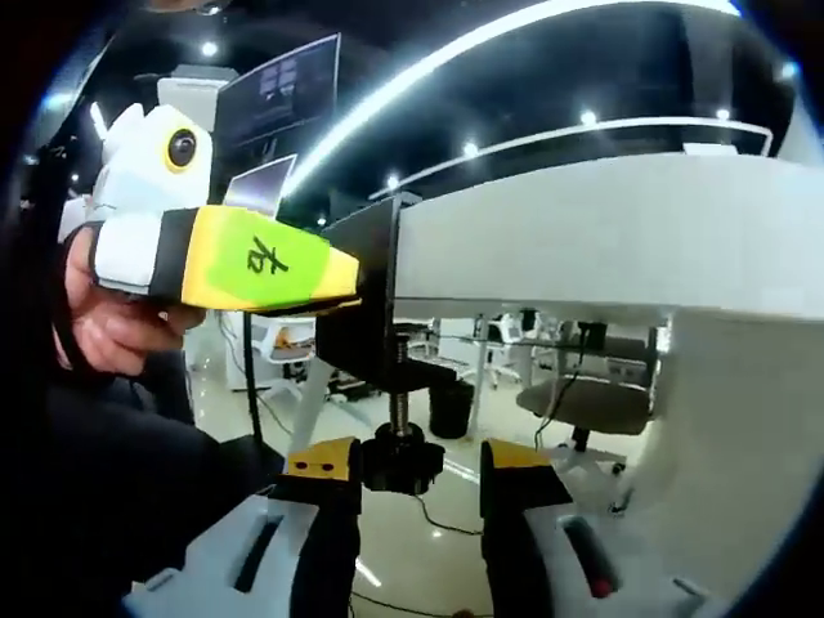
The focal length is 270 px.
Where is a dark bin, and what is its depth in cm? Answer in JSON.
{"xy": [453, 410], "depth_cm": 140.5}
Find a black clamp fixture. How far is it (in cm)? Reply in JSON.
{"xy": [367, 323], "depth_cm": 7.4}
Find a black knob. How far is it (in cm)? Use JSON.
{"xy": [402, 466], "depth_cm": 8.7}
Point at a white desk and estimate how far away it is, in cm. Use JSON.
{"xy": [554, 245], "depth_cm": 4.3}
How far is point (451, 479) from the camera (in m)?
0.994
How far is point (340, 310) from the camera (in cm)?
8.5
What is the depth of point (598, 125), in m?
2.056
